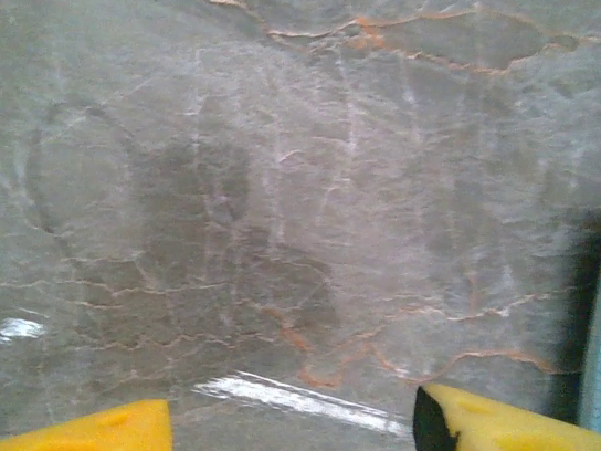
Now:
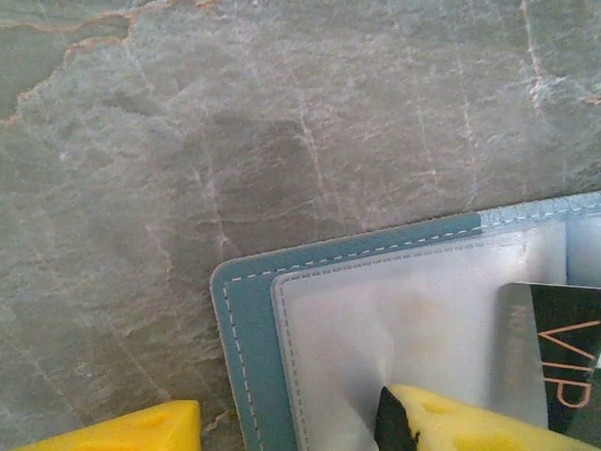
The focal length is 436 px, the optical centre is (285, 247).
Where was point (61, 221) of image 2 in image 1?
[501, 140]
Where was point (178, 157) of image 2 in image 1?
[571, 128]
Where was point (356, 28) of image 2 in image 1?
out of view
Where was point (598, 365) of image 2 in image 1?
out of view
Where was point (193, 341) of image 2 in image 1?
[535, 241]
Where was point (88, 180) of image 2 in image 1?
[524, 122]
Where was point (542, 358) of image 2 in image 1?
out of view
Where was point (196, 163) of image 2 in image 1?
[577, 134]
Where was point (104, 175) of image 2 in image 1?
[533, 122]
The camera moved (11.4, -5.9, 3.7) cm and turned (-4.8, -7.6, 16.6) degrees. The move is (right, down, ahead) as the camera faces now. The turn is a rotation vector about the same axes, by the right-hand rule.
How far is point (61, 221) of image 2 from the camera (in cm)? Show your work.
Match in image 1: (501, 140)
Lens distortion: small
Corrected for the turn = (501, 140) rotated by (4.8, 7.6, -16.6) degrees = (535, 18)
Parallax in x = 535 − 61 = 474 px
Pixels from centre = 535 − 285 = 250 px
Depth = (focal length × move right − pixels from centre × move ahead) ÷ parallax = (436 × 11.4 − 250 × 3.7) ÷ 474 = (4970.4 − 925) ÷ 474 = 4045.4 ÷ 474 = 8.5 cm
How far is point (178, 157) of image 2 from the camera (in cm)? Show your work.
Match in image 1: (571, 128)
Lens distortion: small
Corrected for the turn = (571, 128) rotated by (4.8, 7.6, -16.6) degrees = (614, -24)
Parallax in x = 614 − 178 = 436 px
Pixels from centre = 614 − 285 = 329 px
Depth = (focal length × move right − pixels from centre × move ahead) ÷ parallax = (436 × 11.4 − 329 × 3.7) ÷ 436 = (4970.4 − 1217.3) ÷ 436 = 3753.1 ÷ 436 = 8.6 cm
